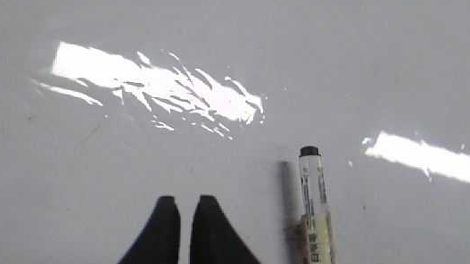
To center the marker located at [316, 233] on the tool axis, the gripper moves 9 cm right and 12 cm down.
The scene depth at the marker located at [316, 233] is 31 cm.
